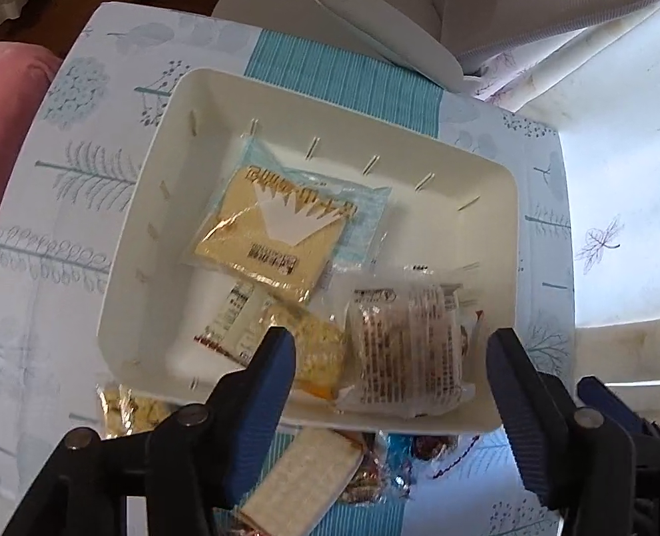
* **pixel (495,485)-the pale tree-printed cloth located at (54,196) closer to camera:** the pale tree-printed cloth located at (54,196)
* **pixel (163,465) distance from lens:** 0.069 m
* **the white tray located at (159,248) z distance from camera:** 0.339 m
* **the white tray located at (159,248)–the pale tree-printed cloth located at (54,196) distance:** 0.123 m
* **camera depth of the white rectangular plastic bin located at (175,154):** 0.333 m
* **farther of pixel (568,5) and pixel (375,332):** pixel (568,5)
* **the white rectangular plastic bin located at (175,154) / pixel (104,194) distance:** 0.081 m
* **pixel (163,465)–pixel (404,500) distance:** 0.358 m
